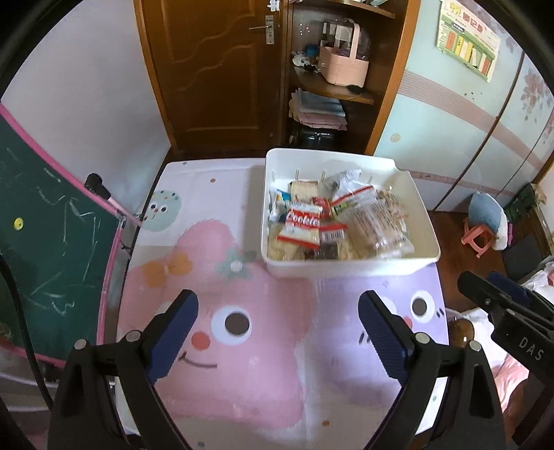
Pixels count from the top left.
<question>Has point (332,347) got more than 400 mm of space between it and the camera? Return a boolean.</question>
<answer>False</answer>
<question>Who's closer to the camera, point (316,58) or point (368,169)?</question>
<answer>Point (368,169) is the nearer one.</answer>
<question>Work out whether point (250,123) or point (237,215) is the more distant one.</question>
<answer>Point (250,123) is further.</answer>
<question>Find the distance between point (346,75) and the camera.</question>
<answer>675 mm.</answer>
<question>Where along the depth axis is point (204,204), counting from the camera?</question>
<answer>Maybe 440 mm.</answer>
